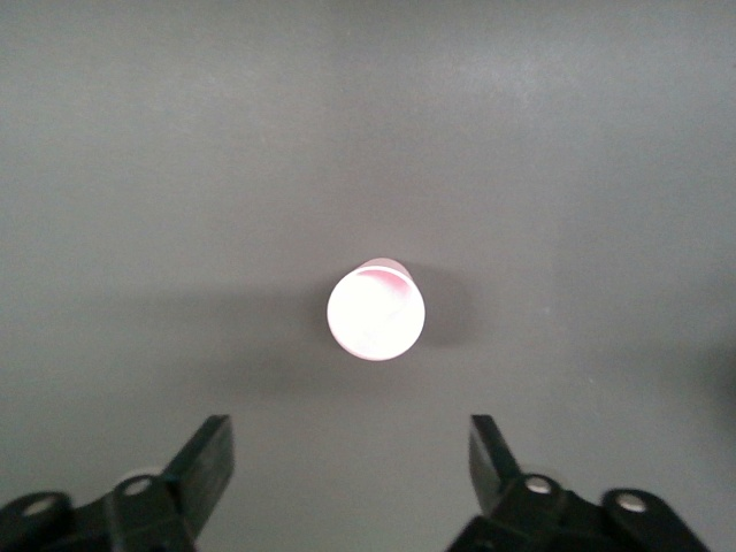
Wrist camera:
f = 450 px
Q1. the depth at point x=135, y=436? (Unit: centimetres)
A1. 48.3 centimetres

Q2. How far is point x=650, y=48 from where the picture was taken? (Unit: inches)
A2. 14.3 inches

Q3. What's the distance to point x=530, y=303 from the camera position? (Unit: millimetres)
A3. 419 millimetres

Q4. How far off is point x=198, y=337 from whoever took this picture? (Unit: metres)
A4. 0.451 metres

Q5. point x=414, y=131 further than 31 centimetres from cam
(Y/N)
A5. Y

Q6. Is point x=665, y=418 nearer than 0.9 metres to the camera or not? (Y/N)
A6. Y

